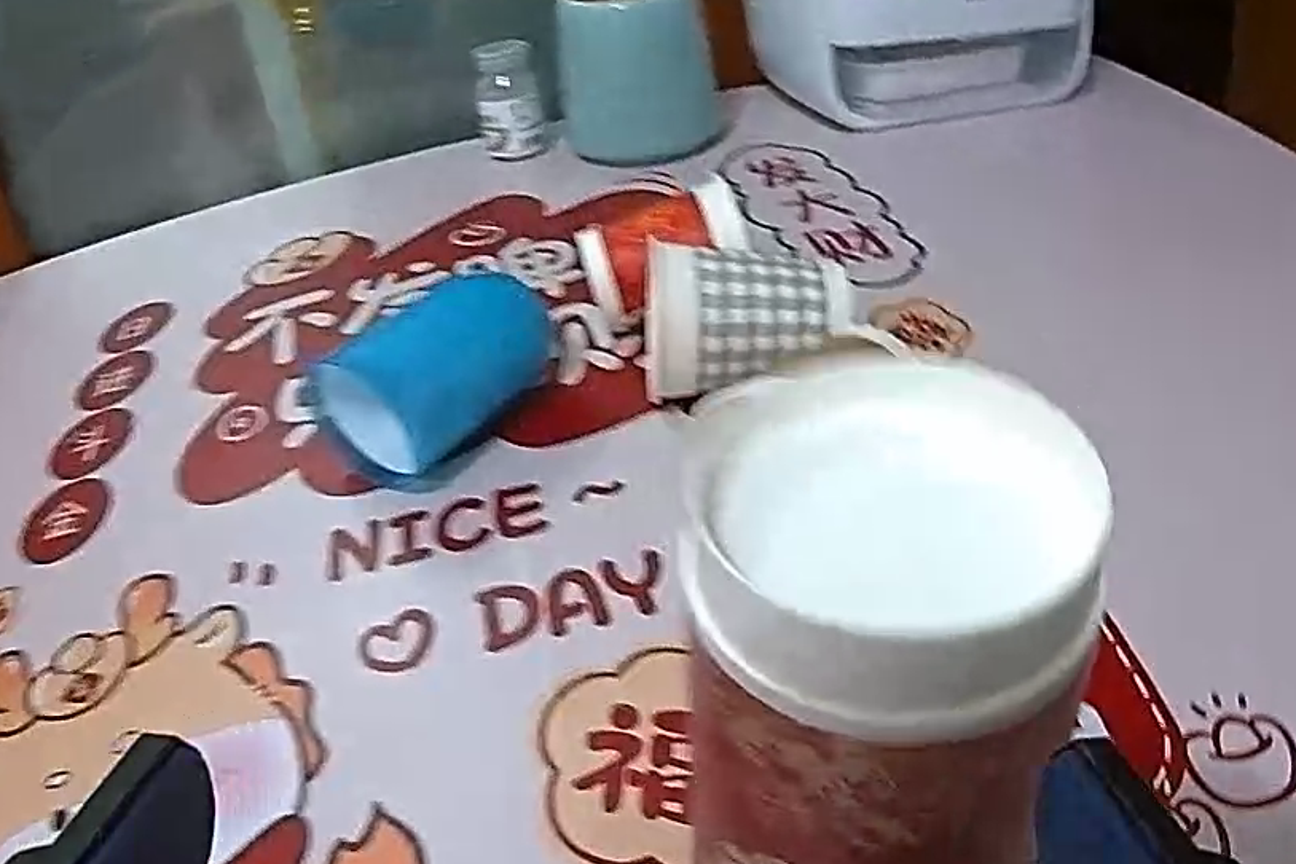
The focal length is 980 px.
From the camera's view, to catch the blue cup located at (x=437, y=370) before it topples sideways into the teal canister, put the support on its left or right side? right
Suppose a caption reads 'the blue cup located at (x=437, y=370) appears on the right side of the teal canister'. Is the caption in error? yes
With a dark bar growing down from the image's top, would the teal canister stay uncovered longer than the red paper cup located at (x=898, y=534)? no
